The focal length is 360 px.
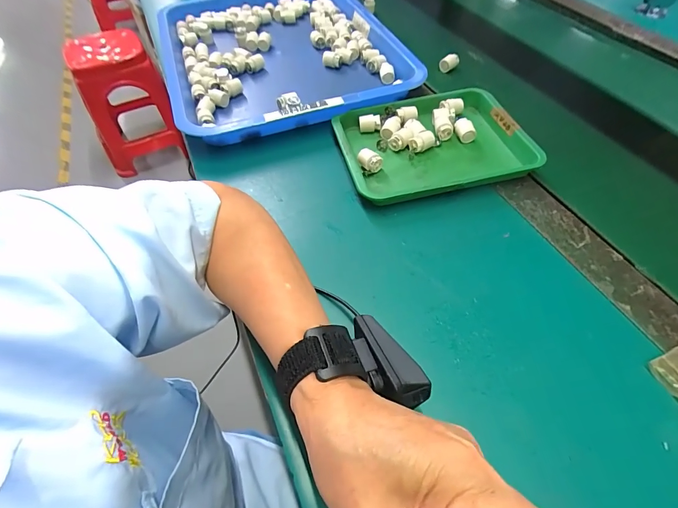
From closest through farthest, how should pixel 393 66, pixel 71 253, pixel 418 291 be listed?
pixel 71 253, pixel 418 291, pixel 393 66

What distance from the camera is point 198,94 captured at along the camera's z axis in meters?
0.504

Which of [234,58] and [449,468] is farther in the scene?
[234,58]

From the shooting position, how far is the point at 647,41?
0.609m

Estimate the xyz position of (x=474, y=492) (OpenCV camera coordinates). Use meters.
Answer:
(0.057, 0.100, 0.151)

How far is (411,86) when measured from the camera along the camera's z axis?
0.472 m

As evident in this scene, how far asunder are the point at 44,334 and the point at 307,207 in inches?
10.51

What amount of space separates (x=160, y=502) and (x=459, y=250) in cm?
30.7

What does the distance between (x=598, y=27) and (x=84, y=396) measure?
948mm

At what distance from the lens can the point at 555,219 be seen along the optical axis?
37.5 centimetres

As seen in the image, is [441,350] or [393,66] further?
[393,66]

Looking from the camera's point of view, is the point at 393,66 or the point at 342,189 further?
the point at 393,66

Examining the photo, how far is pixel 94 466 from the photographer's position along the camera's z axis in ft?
0.589

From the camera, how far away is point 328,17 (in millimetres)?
620

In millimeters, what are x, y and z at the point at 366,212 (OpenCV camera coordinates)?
(31, -46, 386)

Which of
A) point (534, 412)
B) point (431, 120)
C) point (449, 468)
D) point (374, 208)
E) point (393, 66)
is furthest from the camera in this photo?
point (393, 66)

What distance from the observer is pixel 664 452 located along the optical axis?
25.0 centimetres

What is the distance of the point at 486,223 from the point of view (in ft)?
1.226

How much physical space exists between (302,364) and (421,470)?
80mm

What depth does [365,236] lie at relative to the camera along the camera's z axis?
1.209 feet

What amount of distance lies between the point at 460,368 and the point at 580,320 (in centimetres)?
11.9

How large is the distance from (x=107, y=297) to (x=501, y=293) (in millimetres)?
307

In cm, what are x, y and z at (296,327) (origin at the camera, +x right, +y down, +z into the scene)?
(-2.6, 4.6, 22.2)
